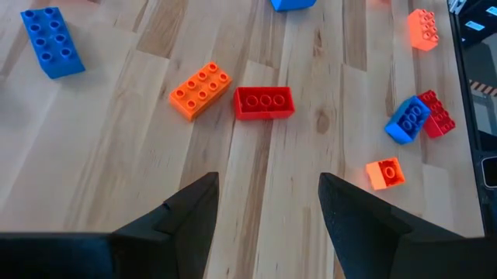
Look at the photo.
(1) Want the blue block at (59, 60) closer to the image centre? Push it from which side, right or left?
Solution: Left
(2) If the image were displayed upside down on a monitor, which of the red block at (261, 103) or the blue block at (59, 60) would a viewer see further down the screen?
Solution: The blue block
(3) If a person has spotted the blue block at (59, 60), is looking leftward in the picture the right advice for finding the red block at (261, 103)?
Solution: No
